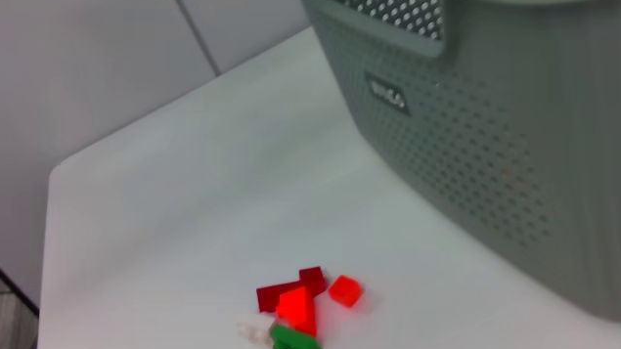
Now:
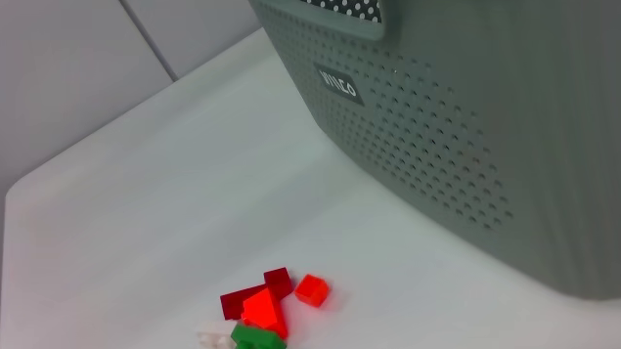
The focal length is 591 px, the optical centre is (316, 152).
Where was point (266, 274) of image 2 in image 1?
[301, 271]
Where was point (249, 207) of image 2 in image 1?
[287, 205]
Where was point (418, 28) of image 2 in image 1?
[475, 50]
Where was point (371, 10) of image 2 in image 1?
[419, 20]
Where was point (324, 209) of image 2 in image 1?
[360, 213]
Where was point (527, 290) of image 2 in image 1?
[558, 309]
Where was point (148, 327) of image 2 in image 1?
[184, 312]
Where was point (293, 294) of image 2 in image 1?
[327, 293]
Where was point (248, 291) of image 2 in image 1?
[284, 287]
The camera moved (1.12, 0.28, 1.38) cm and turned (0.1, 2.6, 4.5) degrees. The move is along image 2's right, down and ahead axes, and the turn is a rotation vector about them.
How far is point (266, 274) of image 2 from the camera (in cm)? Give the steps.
Same point in image 1: (301, 271)
Lens distortion: small
Without the rotation = (301, 271) rotated by (-0.1, -2.6, -4.5) degrees = (284, 274)
Shift in x = 284 - 266 = 18 px
Pixels from centre = 284 - 316 = -32 px
Depth = (focal length * move right - pixels from centre * move ahead) / shift = (591 * 1.12 - (-32) * 1.38) / 18 = (661.92 - (-44.16)) / 18 = 706.08 / 18 = 39.2 cm
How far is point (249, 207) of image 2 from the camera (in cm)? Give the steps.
Same point in image 1: (287, 205)
Lens distortion: small
Without the rotation = (287, 205) rotated by (-0.1, -2.6, -4.5) degrees = (264, 209)
Shift in x = 264 - 249 = 15 px
Pixels from centre = 264 - 316 = -52 px
Depth = (focal length * move right - pixels from centre * move ahead) / shift = (591 * 1.12 - (-52) * 1.38) / 15 = (661.92 - (-71.76)) / 15 = 733.68 / 15 = 48.9 cm
